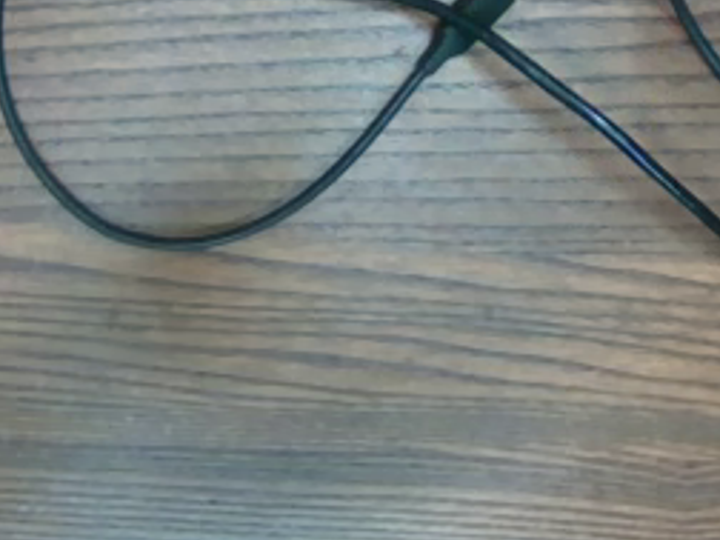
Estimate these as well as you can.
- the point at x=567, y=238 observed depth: 32.1 cm
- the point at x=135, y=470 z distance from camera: 31.9 cm
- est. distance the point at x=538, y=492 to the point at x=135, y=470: 14.3 cm
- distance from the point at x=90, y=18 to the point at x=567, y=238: 17.2 cm
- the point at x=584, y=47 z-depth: 31.4 cm
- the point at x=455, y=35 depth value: 30.8 cm
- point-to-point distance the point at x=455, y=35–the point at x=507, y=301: 9.1 cm
